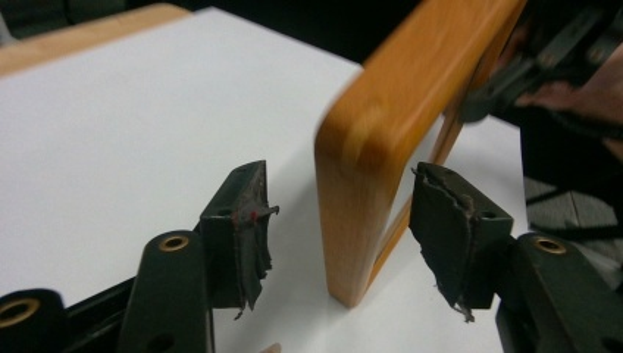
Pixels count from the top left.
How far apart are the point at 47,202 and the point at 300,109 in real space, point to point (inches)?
roughly 9.6 inches
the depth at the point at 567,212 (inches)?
Close to 53.5 inches.
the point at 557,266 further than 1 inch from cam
Yep
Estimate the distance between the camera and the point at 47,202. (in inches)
I'd say 8.6 inches.
